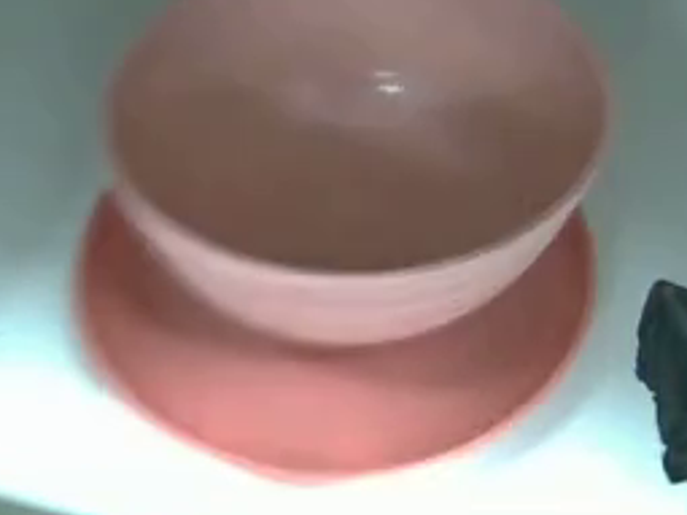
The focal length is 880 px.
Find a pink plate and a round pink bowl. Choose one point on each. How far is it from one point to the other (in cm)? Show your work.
Pink plate: at (316, 413), depth: about 25.2 cm
Round pink bowl: at (356, 95), depth: about 29.3 cm
Difference in the image plane: about 10.4 cm
Depth difference = 29.3 - 25.2 = 4.1 cm
Straight-line distance = sqrt(difference in the image plane^2 + depth difference^2) = sqrt(10.4^2 + 4.1^2) = 11.2 cm
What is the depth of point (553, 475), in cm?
24.8
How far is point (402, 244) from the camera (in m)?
0.279
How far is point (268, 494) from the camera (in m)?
0.256
